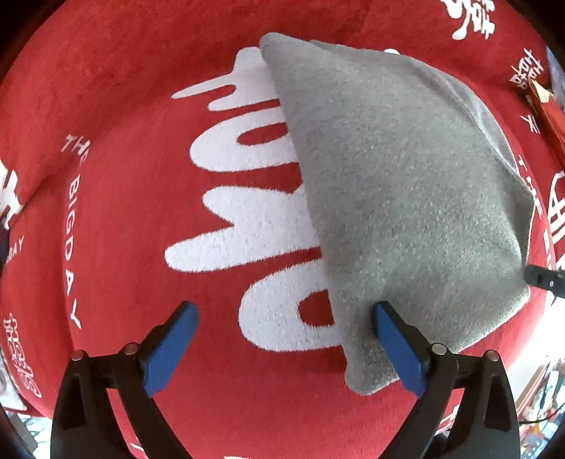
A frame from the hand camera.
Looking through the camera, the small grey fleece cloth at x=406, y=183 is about 0.116 metres away.
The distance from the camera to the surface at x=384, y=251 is 0.110 metres.
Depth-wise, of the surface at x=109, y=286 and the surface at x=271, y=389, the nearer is the surface at x=271, y=389.
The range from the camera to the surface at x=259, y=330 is 0.127 metres.
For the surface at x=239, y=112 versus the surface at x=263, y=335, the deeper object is the surface at x=239, y=112.
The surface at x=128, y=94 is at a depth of 0.160 metres.
